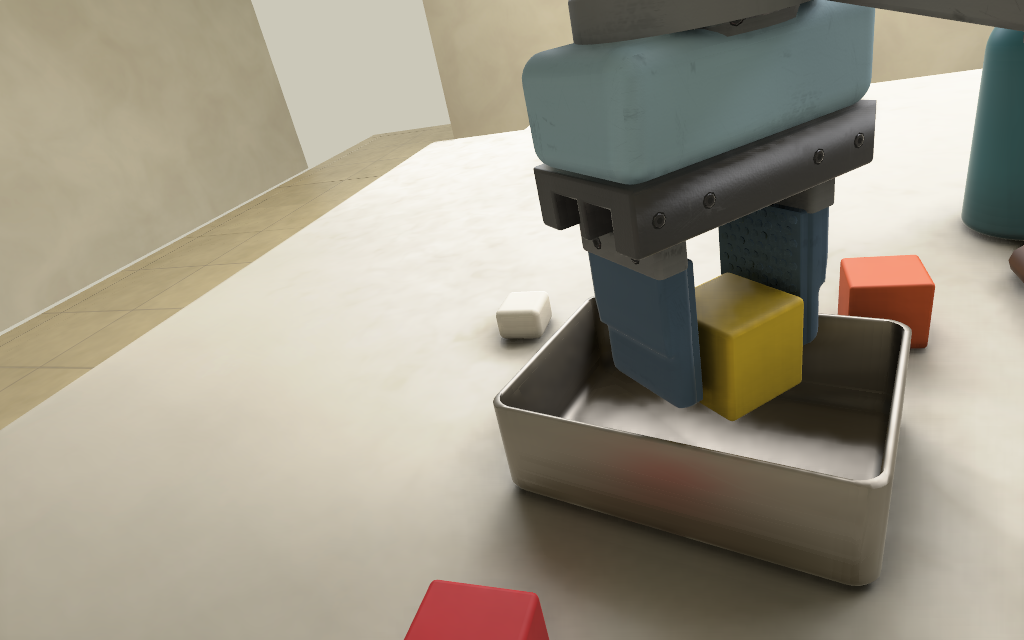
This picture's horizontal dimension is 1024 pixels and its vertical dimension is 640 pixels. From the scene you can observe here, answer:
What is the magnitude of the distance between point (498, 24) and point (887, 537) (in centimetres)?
427.8

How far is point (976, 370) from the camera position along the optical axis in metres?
0.282

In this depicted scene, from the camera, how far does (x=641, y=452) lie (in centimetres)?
22.0

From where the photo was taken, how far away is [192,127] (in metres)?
4.057

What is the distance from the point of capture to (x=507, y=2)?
393.2 centimetres

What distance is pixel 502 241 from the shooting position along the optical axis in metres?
0.544

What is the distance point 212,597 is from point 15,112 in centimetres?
380.4

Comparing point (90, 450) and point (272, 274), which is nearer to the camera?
point (90, 450)

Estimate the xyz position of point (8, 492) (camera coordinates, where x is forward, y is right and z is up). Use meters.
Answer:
(0.345, -0.276, -0.095)

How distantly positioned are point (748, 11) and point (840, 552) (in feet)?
0.524

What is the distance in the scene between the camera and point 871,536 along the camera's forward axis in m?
0.189

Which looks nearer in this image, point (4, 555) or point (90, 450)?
point (4, 555)

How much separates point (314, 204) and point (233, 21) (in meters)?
1.571

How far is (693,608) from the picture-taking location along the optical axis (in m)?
0.206

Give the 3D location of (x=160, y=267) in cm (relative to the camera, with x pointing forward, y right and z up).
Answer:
(342.4, -191.3, 28.6)

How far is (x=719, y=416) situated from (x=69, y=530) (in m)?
0.314

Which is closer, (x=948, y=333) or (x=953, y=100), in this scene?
(x=948, y=333)

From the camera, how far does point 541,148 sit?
0.193m

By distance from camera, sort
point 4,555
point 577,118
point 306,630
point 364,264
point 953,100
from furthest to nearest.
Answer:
point 953,100 → point 364,264 → point 4,555 → point 306,630 → point 577,118

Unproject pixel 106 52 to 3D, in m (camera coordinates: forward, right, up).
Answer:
(3.515, -2.265, 1.494)

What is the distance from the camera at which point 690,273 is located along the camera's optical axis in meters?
0.191

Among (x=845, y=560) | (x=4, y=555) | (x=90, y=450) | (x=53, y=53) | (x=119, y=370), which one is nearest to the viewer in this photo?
(x=845, y=560)

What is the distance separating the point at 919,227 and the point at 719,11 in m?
0.344
